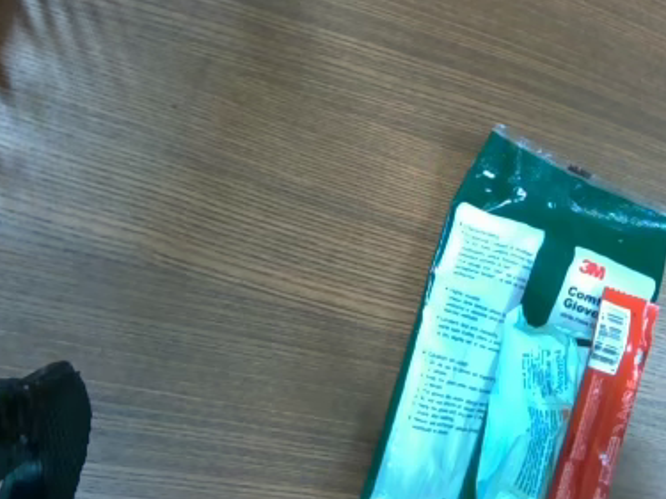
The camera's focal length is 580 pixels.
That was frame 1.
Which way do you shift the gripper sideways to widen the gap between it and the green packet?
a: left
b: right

a: left

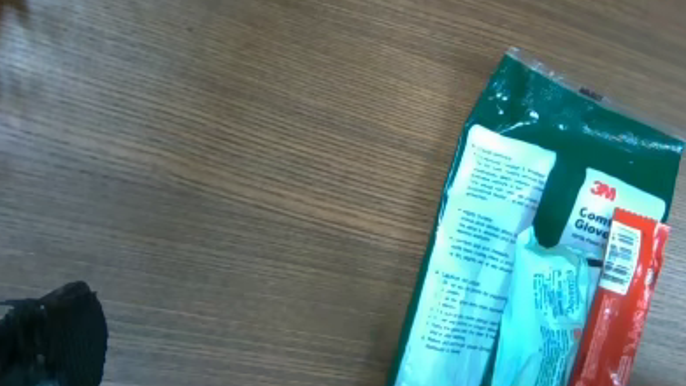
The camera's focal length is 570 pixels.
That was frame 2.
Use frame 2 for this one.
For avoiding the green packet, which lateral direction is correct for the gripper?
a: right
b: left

b: left

